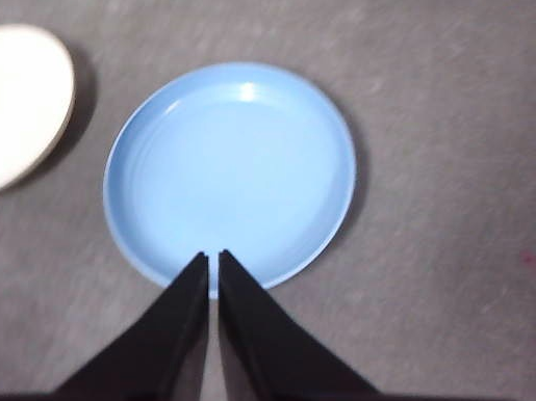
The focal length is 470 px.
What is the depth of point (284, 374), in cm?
7.0
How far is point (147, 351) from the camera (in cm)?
7.7
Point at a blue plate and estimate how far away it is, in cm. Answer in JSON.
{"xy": [234, 160], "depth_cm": 39.0}
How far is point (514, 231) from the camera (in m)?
0.319
